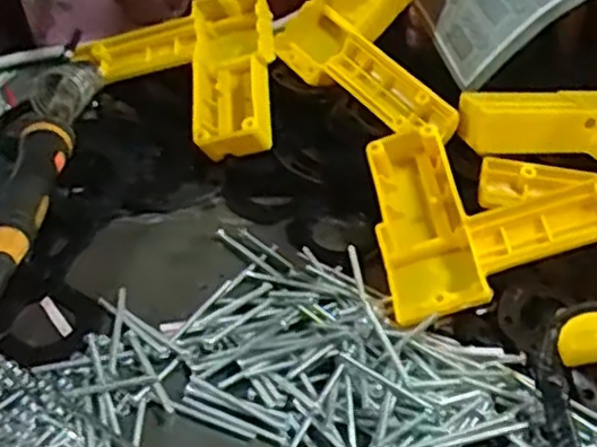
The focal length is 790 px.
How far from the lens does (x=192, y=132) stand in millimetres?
493

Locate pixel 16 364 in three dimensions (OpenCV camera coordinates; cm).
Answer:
(-14.2, 7.1, 40.9)

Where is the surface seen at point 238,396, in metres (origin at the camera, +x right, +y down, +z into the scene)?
(-0.030, 0.086, 0.395)

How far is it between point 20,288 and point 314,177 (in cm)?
18.4

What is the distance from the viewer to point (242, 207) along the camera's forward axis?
495 millimetres

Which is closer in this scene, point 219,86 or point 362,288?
point 362,288

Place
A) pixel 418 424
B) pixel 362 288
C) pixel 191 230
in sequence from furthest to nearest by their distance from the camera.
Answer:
pixel 191 230
pixel 362 288
pixel 418 424

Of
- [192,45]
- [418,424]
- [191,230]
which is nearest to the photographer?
[418,424]

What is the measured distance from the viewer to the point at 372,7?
0.53 m

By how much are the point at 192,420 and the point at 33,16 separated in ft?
1.26

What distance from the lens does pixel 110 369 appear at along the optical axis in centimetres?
40.4

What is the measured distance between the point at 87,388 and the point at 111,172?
0.527ft

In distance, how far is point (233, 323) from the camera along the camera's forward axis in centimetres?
40.7

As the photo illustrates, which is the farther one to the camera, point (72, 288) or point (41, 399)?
point (72, 288)

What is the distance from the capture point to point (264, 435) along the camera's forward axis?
0.38 meters

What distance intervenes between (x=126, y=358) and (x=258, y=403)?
73 mm

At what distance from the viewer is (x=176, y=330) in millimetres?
422

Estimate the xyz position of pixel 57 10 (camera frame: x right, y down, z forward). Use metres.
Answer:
(-0.180, -0.159, 0.593)

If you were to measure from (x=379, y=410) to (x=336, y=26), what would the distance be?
30.6 cm

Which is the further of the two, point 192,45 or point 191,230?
point 192,45

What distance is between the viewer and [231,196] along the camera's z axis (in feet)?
1.66

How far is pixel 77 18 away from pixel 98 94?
86mm

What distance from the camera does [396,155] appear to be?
1.531ft
